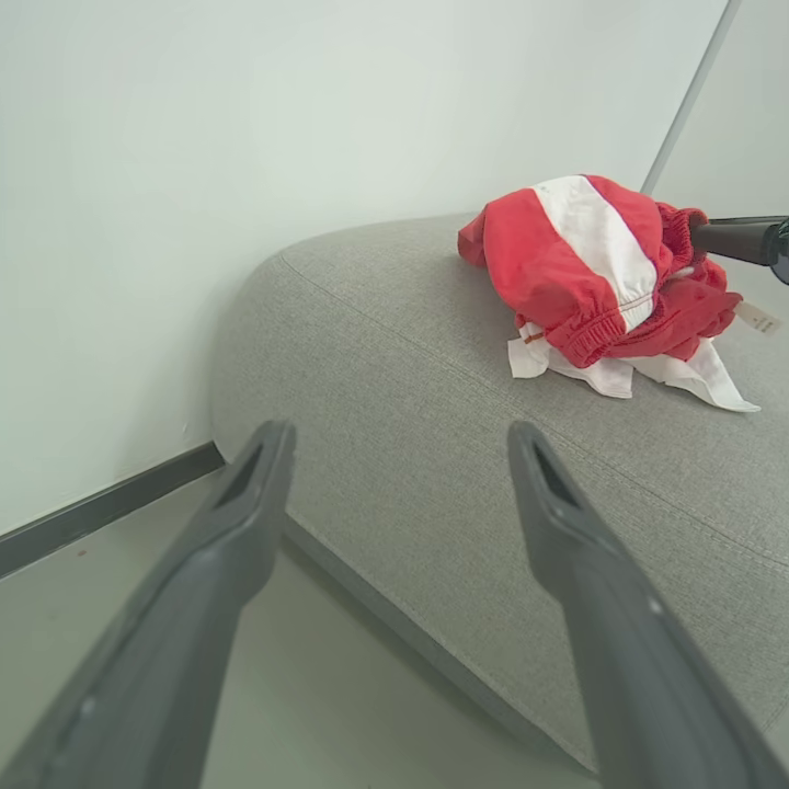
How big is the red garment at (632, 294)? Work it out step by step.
Real span ≈ 16.7 cm
Endpoints: (540, 184), (687, 360)
Span in the image = sqrt((687 - 540)^2 + (360 - 184)^2) = 229 px
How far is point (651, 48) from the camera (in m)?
1.045
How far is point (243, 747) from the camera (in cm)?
44.3
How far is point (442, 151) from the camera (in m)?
0.690
